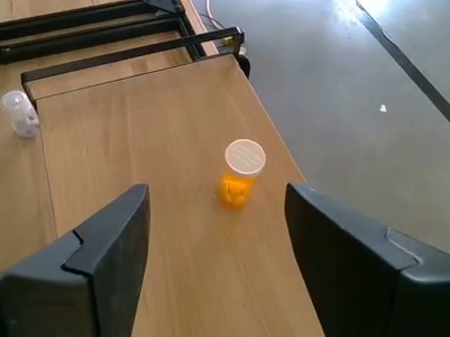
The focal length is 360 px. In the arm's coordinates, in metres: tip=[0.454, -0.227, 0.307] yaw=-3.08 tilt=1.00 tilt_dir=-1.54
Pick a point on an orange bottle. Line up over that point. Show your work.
Orange bottle: at (245, 156)
Going straight down, the gripper lands at: (195, 310)
Gap right in the image: about 0.030 m
Gap up in the image: about 0.078 m
Image right, in the arm's axes = (cos(yaw), sin(yaw)) = (cos(-3.08), sin(-3.08)) = (-0.998, -0.062)
Image up, in the arm's axes = (-sin(yaw), cos(yaw)) = (0.062, -0.998)
Move = gap right * image right + gap up * image up = 0.030 * (-0.998, -0.062) + 0.078 * (0.062, -0.998) = (-0.025, -0.080) m
Goal = tip + move = (0.454, -0.227) + (-0.025, -0.080) = (0.429, -0.307) m
Length of the move = sqrt((-0.025)^2 + (-0.080)^2) = 0.084 m
Already lined up (within 0.02 m)? 0.084 >= 0.02, so no
